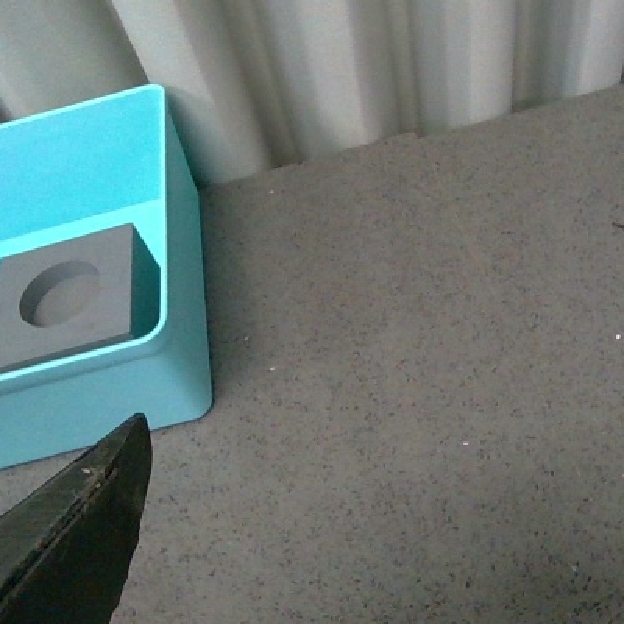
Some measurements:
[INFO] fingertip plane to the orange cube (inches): Not in view.
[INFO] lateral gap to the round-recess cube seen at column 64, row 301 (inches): left by 7.0
